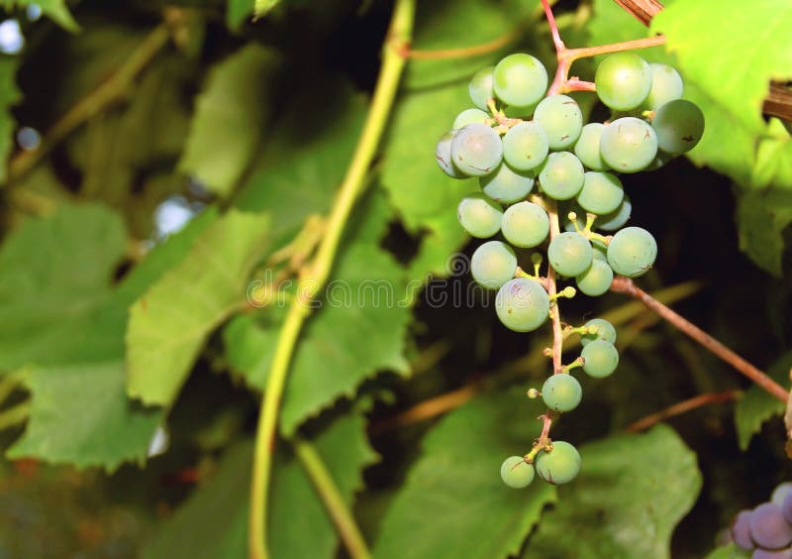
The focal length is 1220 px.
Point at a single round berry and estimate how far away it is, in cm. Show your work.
Position in the image: (522, 304)
Endpoints: (498, 290), (546, 319)
Apparent span = √((546 - 498)² + (319 - 290)²) = 56 px
Actual span ≈ 1.5 cm
Depth = focal length × actual span / apparent span = 1220 × 1.5 / 56 = 32.7 cm
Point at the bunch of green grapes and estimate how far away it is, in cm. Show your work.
Position in the image: (566, 186)
Endpoints: (528, 484), (605, 58)
Apparent span = √((605 - 528)² + (484 - 58)²) = 433 px
Actual span ≈ 11.7 cm
Depth = focal length × actual span / apparent span = 1220 × 11.7 / 433 = 33.0 cm
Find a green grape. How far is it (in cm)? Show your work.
Position in the image: (623, 81)
Endpoints: (614, 109), (633, 53)
Apparent span = √((633 - 614)² + (109 - 53)²) = 59 px
Actual span ≈ 1.6 cm
Depth = focal length × actual span / apparent span = 1220 × 1.6 / 59 = 33.1 cm
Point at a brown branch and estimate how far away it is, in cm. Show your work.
Position in the image: (700, 338)
Endpoints: (615, 279), (787, 397)
Apparent span = √((787 - 615)² + (397 - 279)²) = 209 px
Actual span ≈ 6.5 cm
Depth = focal length × actual span / apparent span = 1220 × 6.5 / 209 = 37.9 cm
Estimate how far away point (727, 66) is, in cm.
29.5
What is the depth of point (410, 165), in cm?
54.3
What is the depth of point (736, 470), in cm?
51.7
